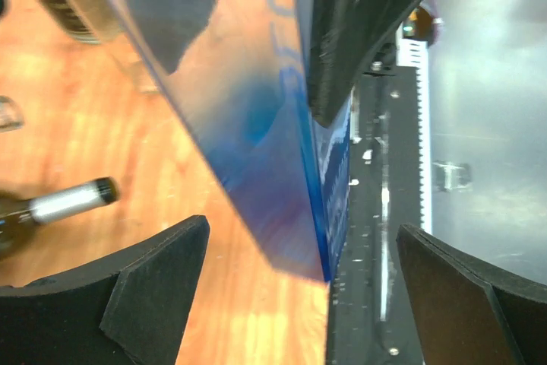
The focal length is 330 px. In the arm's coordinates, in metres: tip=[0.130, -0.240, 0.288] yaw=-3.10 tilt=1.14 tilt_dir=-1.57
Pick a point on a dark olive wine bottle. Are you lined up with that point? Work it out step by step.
Dark olive wine bottle: pixel (9, 216)
Spot straight below the gripper: (301, 226)
Offset right in the image ≈ -0.258 m
Offset up in the image ≈ 0.025 m
Image right, in the arm's axes = (cos(yaw), sin(yaw)) = (cos(-3.10), sin(-3.10)) = (-0.999, -0.042)
Image up, in the arm's axes = (-sin(yaw), cos(yaw)) = (0.042, -0.999)
Move = offset right × image right + offset up × image up = -0.258 × (-0.999, -0.042) + 0.025 × (0.042, -0.999) = (0.259, -0.014) m
Goal = tip + move = (0.130, -0.240) + (0.259, -0.014) = (0.389, -0.254) m
Distance to move = √(0.259² + (-0.014)²) = 0.259 m
Lined up (within 0.02 m)? 0.259 ≥ 0.02, so no
